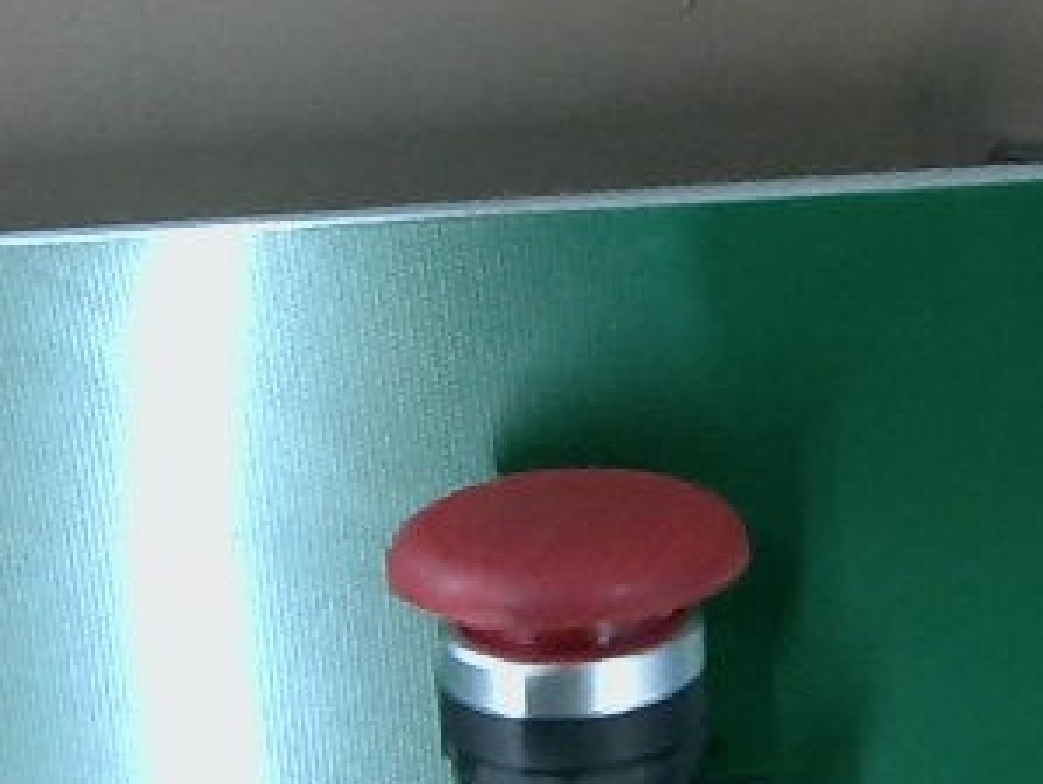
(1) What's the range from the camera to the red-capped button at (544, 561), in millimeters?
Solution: Somewhere near 172 mm.
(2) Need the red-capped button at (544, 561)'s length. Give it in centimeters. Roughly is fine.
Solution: 4 cm or so.
